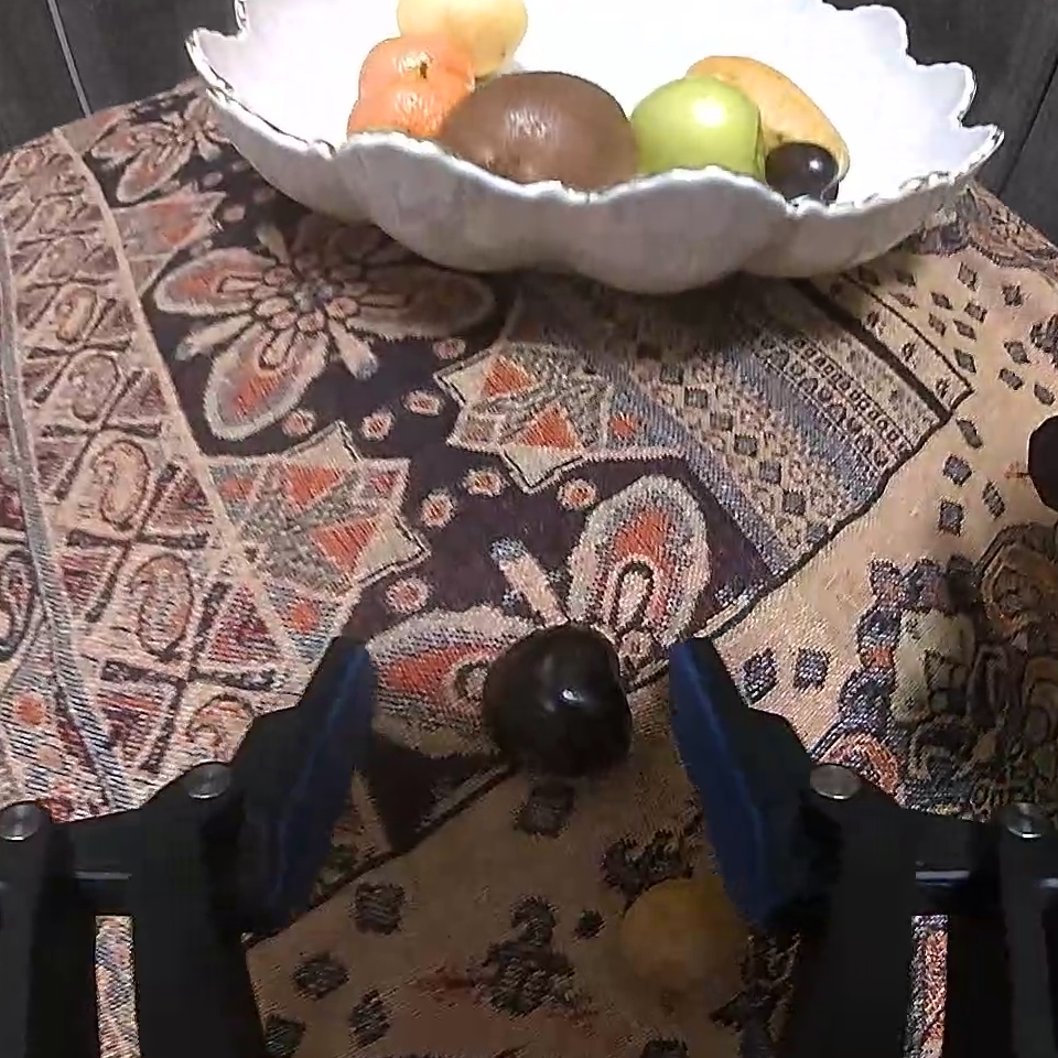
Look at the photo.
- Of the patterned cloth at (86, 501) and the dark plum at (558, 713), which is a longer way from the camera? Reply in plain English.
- Seen from the camera, of the patterned cloth at (86, 501) and the dark plum at (558, 713) the further one is the patterned cloth.
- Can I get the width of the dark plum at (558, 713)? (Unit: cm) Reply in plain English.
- The physical width of the dark plum at (558, 713) comes out to 2.7 centimetres.
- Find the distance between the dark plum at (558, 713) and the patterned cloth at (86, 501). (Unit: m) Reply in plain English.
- The dark plum at (558, 713) and the patterned cloth at (86, 501) sit about 0.135 metres from each other.
